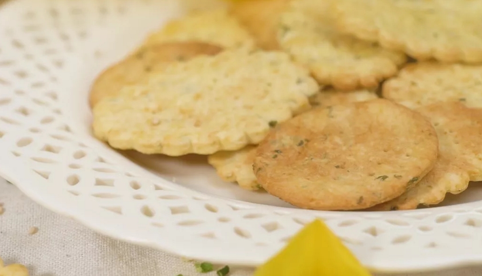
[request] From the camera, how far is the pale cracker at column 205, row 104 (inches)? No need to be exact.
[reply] Around 8 inches.
